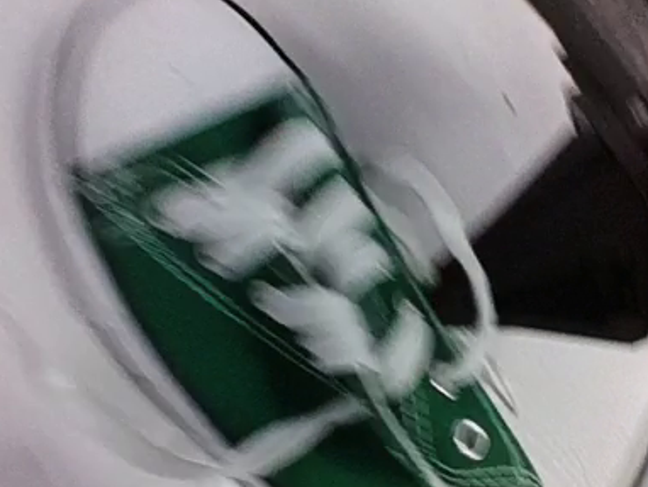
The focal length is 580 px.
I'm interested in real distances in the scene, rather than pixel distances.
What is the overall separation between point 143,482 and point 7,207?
9.1cm

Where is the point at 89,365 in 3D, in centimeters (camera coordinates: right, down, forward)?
(-6.9, 3.5, 15.7)

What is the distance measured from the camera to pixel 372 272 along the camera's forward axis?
0.137 meters

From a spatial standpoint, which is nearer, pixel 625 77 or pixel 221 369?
pixel 625 77

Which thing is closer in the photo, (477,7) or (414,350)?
(414,350)

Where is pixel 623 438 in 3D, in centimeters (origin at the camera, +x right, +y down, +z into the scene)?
(15.2, 9.9, 25.5)

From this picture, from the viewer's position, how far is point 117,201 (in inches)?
5.45

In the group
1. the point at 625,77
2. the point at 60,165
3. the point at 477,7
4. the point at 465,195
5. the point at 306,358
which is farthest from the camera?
the point at 477,7

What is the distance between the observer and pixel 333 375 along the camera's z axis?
0.137 m

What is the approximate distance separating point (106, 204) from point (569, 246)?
4.90 inches

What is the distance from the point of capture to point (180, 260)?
14.2 centimetres

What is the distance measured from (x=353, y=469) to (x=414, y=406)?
0.031 metres

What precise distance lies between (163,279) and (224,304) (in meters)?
0.017

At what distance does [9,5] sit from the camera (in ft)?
0.551

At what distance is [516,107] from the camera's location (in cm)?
26.9

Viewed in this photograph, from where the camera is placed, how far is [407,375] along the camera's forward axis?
12.8 centimetres

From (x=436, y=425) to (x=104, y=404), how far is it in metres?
0.095

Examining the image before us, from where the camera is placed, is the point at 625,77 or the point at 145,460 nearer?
the point at 625,77

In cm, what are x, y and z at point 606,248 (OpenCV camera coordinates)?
(7.9, 0.1, 14.9)

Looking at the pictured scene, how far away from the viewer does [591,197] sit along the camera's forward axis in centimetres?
15.0

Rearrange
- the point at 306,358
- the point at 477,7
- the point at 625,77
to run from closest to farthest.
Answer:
the point at 625,77 < the point at 306,358 < the point at 477,7

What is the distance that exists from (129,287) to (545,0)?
4.69 inches

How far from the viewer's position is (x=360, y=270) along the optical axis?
5.33 inches
